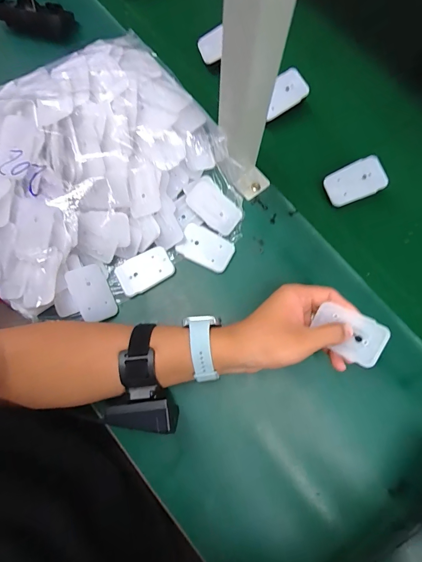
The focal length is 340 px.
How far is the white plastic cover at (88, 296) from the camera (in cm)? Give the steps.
Opposite edges: (80, 267), (102, 321)
Actual size ~ 7.0 cm
Size in pixels = sqrt((102 - 80)**2 + (321 - 267)**2) = 58 px
Distance from the camera = focal length * actual size / size in pixels = 340 * 7.0 / 58 = 41.0 cm
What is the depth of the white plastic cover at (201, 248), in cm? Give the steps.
Opposite edges: (183, 232), (232, 257)
Actual size ~ 6.9 cm
Size in pixels = sqrt((232 - 183)**2 + (257 - 232)**2) = 55 px
Distance from the camera = focal length * actual size / size in pixels = 340 * 6.9 / 55 = 42.7 cm
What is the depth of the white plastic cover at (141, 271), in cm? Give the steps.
Opposite edges: (119, 283), (170, 259)
Actual size ~ 6.9 cm
Size in pixels = sqrt((170 - 119)**2 + (283 - 259)**2) = 56 px
Distance from the camera = focal length * actual size / size in pixels = 340 * 6.9 / 56 = 41.9 cm
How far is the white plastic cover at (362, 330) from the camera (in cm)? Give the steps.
Opposite edges: (313, 316), (382, 353)
Actual size ~ 7.8 cm
Size in pixels = sqrt((382 - 313)**2 + (353 - 316)**2) = 78 px
Distance from the camera = focal length * actual size / size in pixels = 340 * 7.8 / 78 = 34.0 cm
